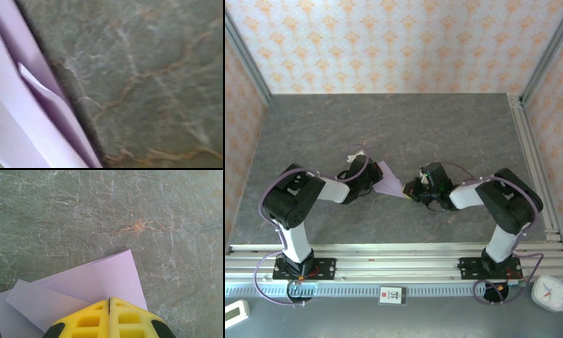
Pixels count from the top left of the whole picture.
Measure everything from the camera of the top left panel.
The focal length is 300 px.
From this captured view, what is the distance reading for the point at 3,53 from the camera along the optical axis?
123mm

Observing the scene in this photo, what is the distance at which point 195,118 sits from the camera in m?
0.06

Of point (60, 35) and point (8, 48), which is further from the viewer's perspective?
point (8, 48)

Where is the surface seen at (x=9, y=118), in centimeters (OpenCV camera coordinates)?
(-4.7, 1.6, 13.4)

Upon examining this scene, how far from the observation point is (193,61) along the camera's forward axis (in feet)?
0.20

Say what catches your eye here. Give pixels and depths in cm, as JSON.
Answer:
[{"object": "folded layers", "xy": [8, 95], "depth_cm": 13.0}]

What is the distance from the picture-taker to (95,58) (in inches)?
3.37

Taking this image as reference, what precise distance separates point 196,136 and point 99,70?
33 millimetres

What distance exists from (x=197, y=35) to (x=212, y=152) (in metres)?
0.02

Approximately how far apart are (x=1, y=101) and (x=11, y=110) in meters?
0.01

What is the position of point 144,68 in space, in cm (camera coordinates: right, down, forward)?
(0.8, -0.4, 7.3)

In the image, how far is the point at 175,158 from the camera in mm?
70

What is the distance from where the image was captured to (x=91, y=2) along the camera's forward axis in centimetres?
8.3

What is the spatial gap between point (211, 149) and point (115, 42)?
0.04 meters

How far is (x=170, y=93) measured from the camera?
68 millimetres

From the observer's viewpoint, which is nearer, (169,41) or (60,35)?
(169,41)

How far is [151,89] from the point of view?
0.07 meters

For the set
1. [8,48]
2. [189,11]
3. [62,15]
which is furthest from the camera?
[8,48]
